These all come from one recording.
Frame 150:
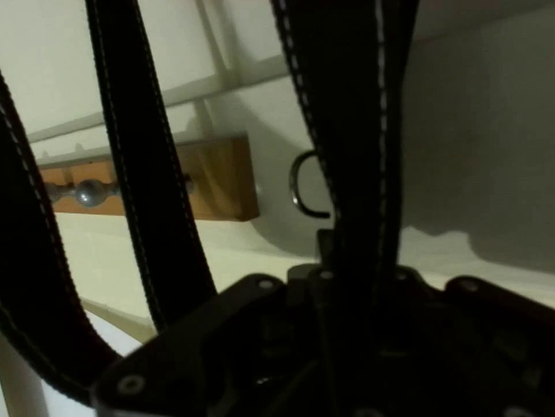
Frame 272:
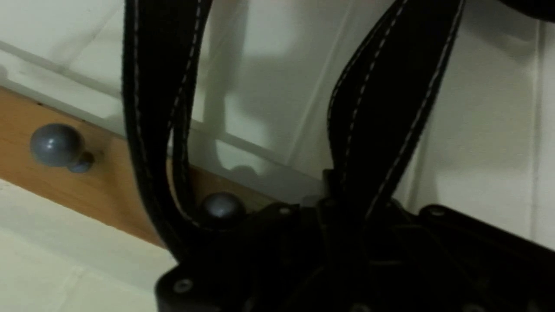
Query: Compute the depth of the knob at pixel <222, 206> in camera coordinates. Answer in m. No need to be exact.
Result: 0.14 m.
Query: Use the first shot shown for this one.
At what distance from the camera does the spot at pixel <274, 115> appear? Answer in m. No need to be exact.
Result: 0.20 m.
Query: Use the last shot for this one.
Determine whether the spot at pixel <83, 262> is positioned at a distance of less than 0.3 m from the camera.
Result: Yep.
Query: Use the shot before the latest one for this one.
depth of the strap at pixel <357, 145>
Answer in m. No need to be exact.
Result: 0.11 m.
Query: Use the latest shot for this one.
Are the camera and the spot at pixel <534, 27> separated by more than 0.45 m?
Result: Nope.
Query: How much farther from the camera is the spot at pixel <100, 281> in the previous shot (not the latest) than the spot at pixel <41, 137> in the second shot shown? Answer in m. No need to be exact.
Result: 0.28 m.
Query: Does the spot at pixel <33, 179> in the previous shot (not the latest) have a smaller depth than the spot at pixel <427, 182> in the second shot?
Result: Yep.
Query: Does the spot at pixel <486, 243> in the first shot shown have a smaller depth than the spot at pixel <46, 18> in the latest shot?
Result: Yep.
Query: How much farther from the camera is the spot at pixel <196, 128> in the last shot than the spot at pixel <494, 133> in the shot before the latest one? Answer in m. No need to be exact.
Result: 0.07 m.
